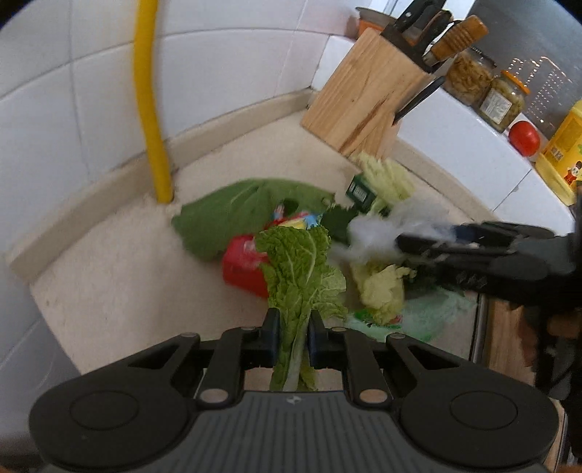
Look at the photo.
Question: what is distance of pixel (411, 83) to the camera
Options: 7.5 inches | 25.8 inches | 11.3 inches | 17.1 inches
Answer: 11.3 inches

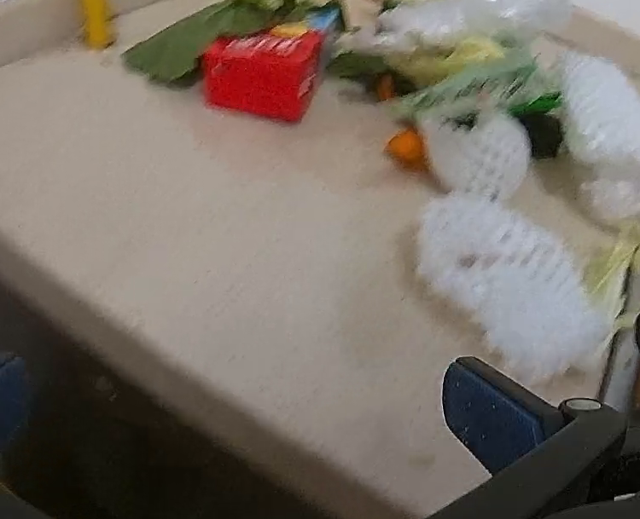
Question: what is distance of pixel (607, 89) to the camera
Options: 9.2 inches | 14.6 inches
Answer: 14.6 inches

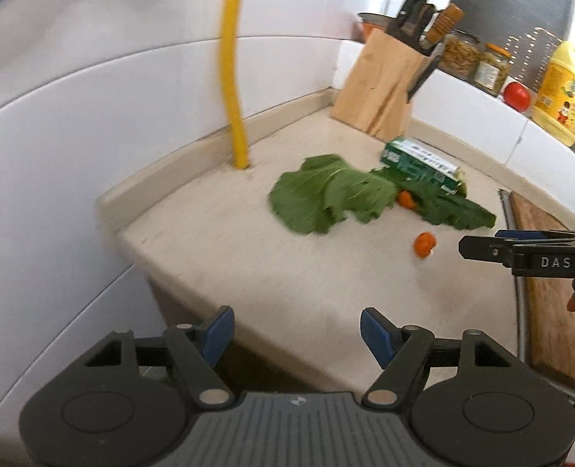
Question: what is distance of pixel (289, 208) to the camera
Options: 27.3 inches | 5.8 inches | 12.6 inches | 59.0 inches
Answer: 12.6 inches

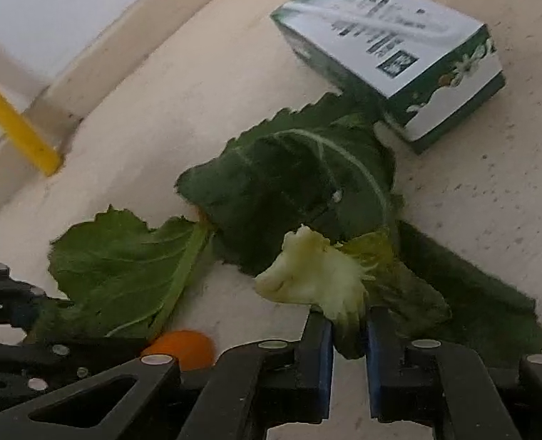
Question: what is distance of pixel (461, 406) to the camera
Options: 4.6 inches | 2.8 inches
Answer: 2.8 inches

